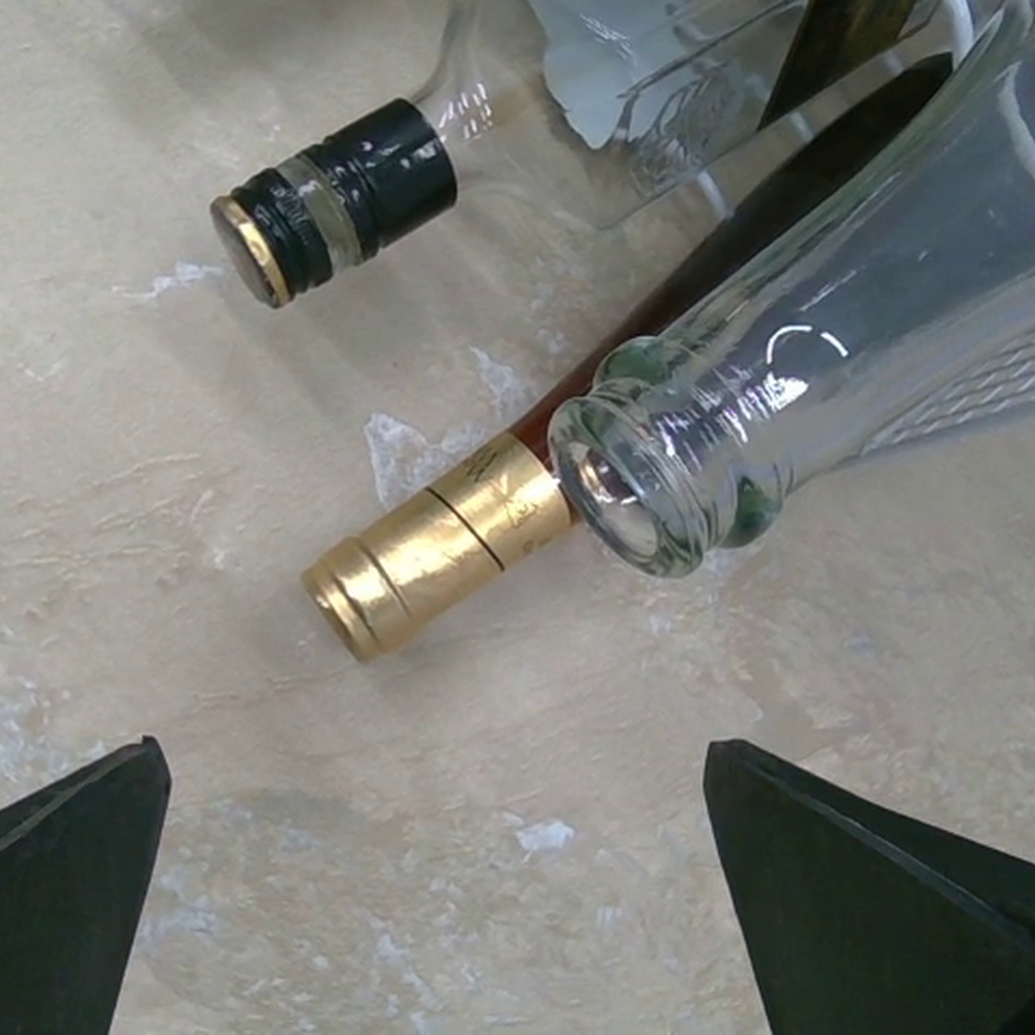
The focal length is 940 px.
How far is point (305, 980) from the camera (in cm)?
25.0
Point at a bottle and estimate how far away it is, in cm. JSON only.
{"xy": [589, 98], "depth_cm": 21.7}
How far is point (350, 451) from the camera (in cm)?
26.7
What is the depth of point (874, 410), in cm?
12.9
